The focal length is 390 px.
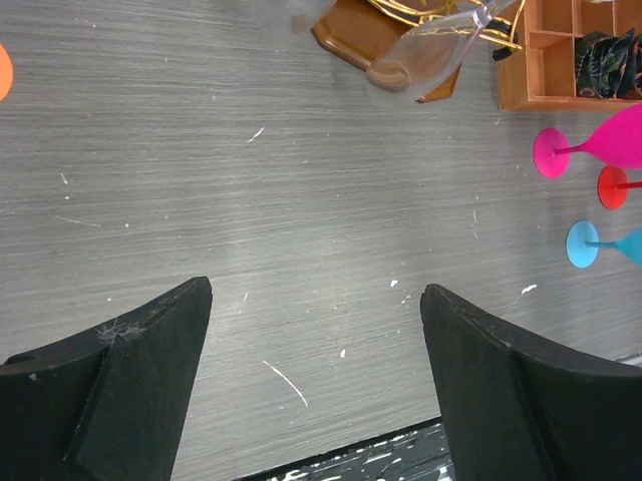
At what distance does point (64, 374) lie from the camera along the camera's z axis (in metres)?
0.065

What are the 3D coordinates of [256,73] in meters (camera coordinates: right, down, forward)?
(-0.069, -0.181, 0.419)

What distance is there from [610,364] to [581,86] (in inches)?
23.55

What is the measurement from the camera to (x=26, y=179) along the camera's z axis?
0.348 m

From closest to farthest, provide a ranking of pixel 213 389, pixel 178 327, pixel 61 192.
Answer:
pixel 178 327 < pixel 61 192 < pixel 213 389

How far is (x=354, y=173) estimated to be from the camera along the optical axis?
467 mm

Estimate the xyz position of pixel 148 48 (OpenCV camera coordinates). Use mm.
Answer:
(-168, -189, 380)

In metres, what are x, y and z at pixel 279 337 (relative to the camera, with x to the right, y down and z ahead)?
(-0.047, 0.107, 0.442)

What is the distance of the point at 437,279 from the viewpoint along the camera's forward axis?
1.703 ft

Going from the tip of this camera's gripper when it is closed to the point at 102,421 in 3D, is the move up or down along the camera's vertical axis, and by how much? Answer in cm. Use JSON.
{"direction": "down", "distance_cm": 1.8}

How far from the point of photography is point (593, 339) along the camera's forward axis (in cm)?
64.2

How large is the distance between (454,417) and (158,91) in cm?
39.1

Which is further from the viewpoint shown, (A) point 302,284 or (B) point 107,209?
(A) point 302,284

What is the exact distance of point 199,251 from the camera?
1.330 ft

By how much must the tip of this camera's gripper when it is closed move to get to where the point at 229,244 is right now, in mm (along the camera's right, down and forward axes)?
(-95, -15, 267)

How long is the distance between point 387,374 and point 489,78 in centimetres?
42.1

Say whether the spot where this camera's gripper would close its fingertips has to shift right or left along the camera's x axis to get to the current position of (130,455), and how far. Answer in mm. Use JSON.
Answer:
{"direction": "left", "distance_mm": 41}

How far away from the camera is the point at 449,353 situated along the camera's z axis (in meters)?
0.117

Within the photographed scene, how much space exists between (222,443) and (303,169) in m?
0.313

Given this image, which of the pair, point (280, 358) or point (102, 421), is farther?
point (280, 358)

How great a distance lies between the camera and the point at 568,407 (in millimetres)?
62

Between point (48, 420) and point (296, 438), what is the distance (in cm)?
44.1

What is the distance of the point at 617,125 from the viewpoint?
1.527 feet

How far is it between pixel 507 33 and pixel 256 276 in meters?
0.421

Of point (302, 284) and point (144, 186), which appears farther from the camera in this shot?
point (302, 284)

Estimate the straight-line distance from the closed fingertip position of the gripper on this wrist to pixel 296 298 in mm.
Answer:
302

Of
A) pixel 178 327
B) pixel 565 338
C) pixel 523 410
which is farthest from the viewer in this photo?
pixel 565 338
